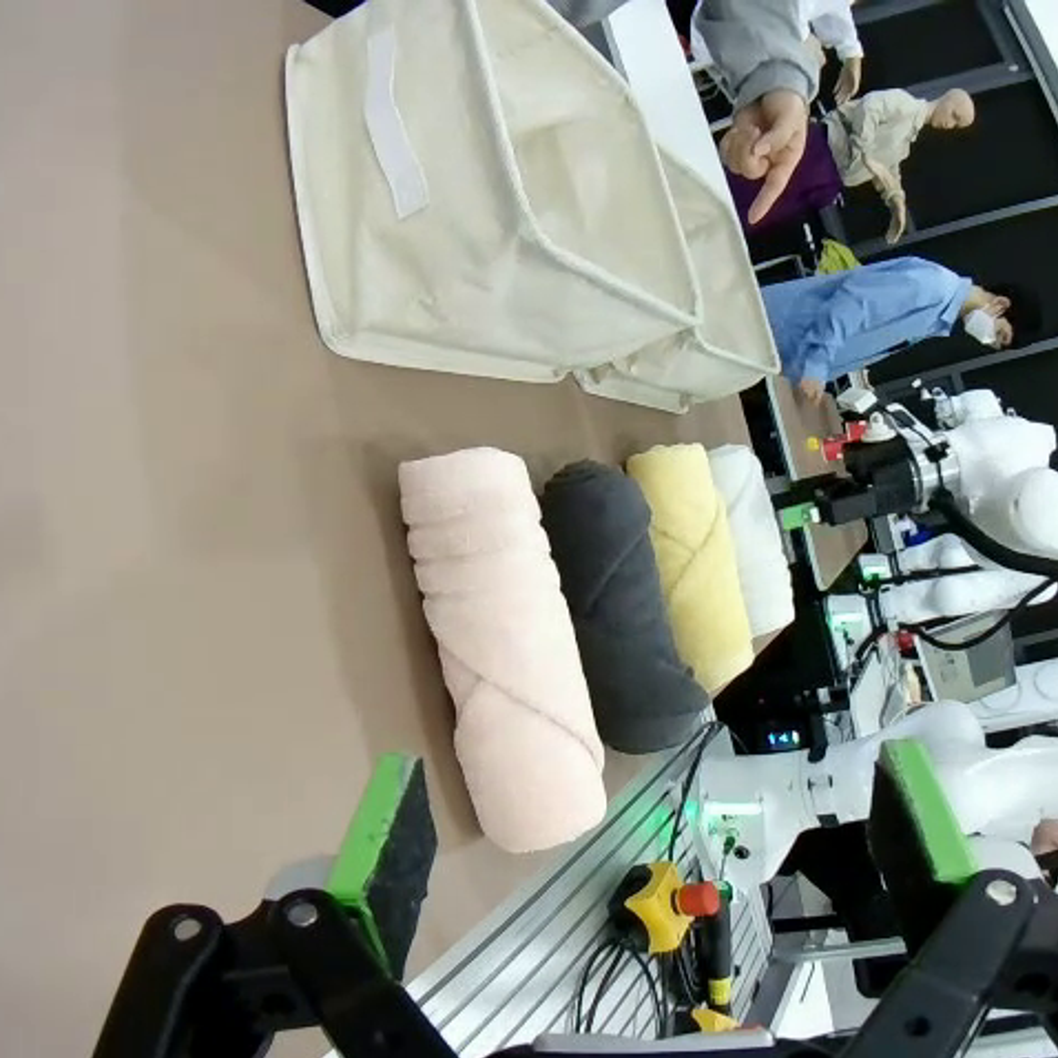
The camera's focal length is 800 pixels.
Q1. What would a ruler say the pink towel at pixel column 496, row 609 is, lengthwise?
(a) 0.131m
(b) 0.211m
A1. b

Q2. I need the width of the pink towel at pixel column 496, row 609.
(a) 0.138m
(b) 0.072m
A2. b

Q3. Give me the range from the camera to the pink towel at pixel column 496, row 609.
(a) 0.401m
(b) 0.201m
A3. a

Q4. Distance between the dark grey towel at pixel column 649, row 702 and the pink towel at pixel column 496, row 609 please
(a) 0.072m
(b) 0.176m
(c) 0.113m
(d) 0.276m
A4. b

